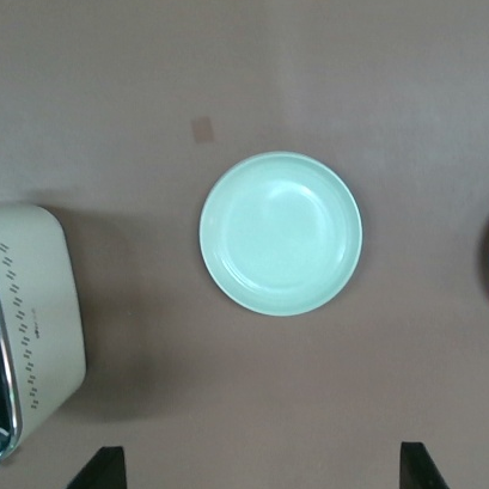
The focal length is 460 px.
object width the blue plate near (x=280, y=228): 20.0 centimeters
the blue plate near (x=280, y=228) camera range: 58.5 centimeters
